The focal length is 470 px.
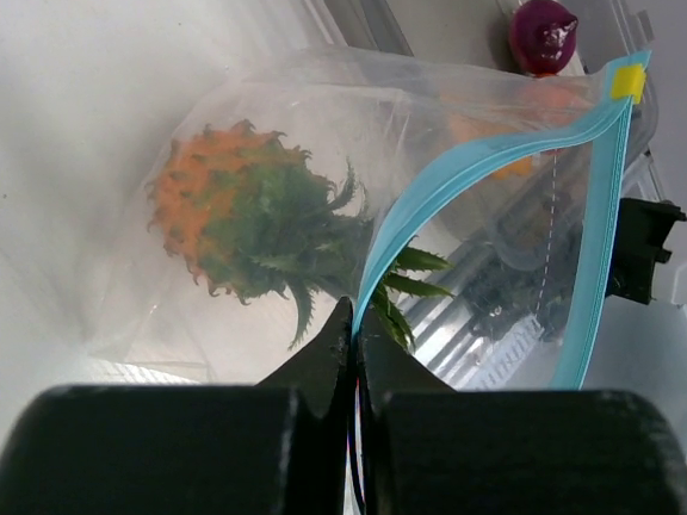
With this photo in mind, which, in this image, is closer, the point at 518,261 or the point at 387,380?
the point at 387,380

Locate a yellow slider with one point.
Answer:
[625,80]

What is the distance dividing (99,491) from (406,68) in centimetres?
42.7

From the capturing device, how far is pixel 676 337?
2.259ft

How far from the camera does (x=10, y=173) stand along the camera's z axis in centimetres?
27.9

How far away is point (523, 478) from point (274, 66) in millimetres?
377

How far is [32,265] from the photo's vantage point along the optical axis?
0.286 m

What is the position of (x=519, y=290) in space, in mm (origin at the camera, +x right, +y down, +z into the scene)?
(185, 34, 487)

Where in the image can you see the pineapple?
(241, 217)

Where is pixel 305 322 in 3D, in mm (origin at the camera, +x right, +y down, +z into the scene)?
(-30, 50, 368)

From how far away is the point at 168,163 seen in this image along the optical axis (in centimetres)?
31.8

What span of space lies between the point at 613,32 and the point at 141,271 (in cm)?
52.3

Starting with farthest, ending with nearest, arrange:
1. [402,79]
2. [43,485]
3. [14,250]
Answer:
[402,79] > [14,250] > [43,485]

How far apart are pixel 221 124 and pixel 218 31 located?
0.071 m

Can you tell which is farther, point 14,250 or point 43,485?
point 14,250

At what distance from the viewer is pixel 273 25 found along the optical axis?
1.192ft

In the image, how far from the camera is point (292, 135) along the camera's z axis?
0.372 metres

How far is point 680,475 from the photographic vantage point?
0.031 m

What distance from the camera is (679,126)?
60.1cm
